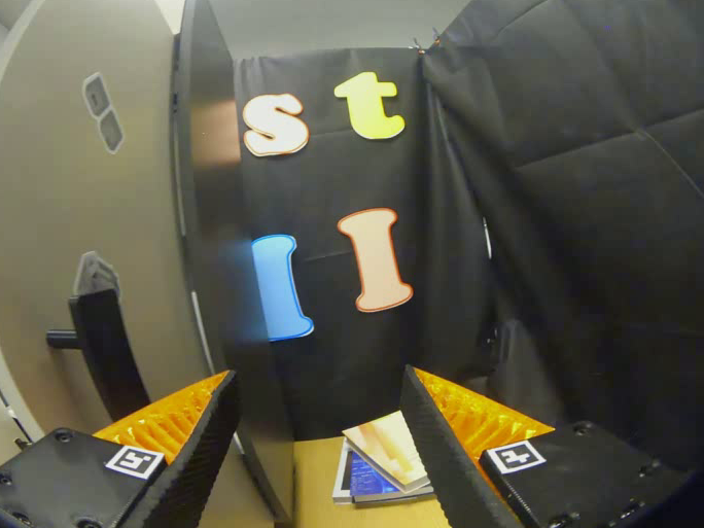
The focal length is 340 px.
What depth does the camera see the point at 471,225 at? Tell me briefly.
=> 86.5 centimetres, roughly.
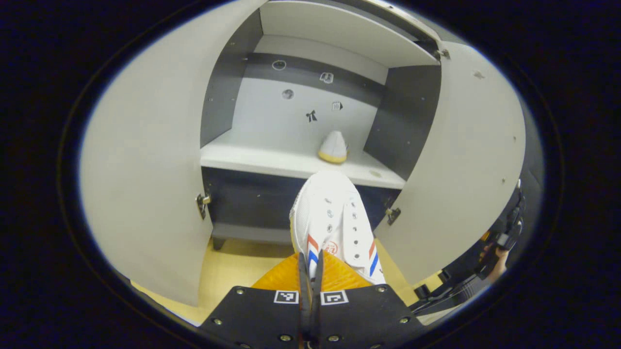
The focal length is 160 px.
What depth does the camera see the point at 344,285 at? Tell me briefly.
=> 7.8 centimetres, roughly.
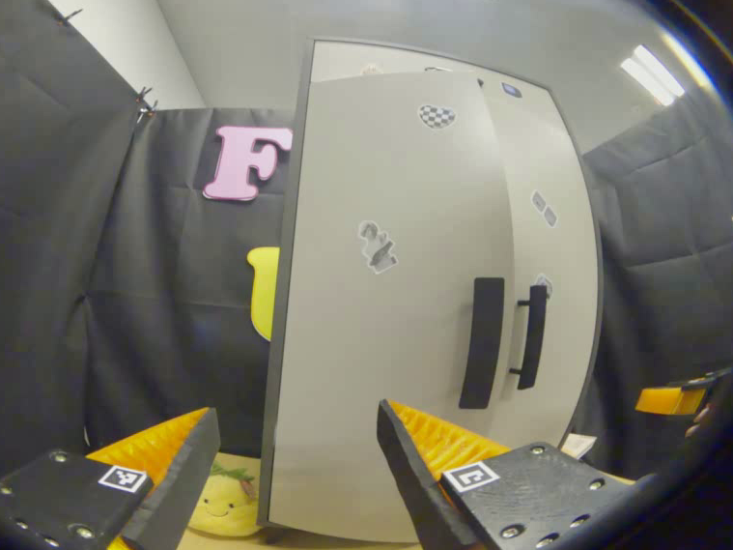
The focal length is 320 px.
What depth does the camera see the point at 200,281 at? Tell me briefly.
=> 88.6 centimetres, roughly.
